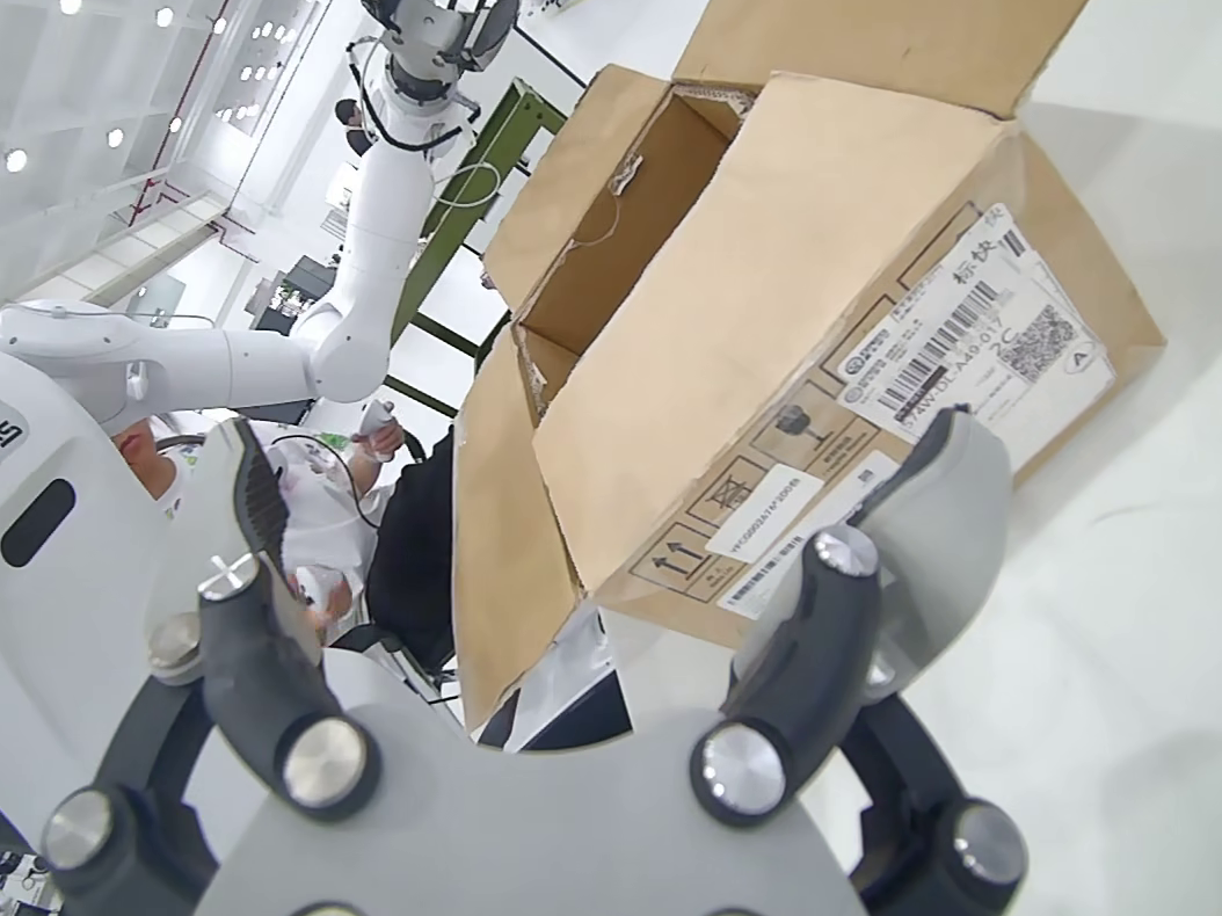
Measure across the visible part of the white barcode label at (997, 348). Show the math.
True size ≈ 7.8 cm
Edge pixels: (907, 439), (1060, 286)
Size in pixels = √((1060 − 907)² + (439 − 286)²) = 216 px
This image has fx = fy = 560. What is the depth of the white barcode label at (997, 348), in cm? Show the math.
Distance = focal length × true size / size in pixels = 560 × 7.8 / 216 = 20.2 cm
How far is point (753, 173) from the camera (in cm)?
25.5
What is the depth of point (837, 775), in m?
0.265
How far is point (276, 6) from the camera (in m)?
5.691
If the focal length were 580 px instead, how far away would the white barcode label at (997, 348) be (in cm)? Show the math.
Distance = focal length × true size / size in pixels = 580 × 7.8 / 216 = 20.9 cm
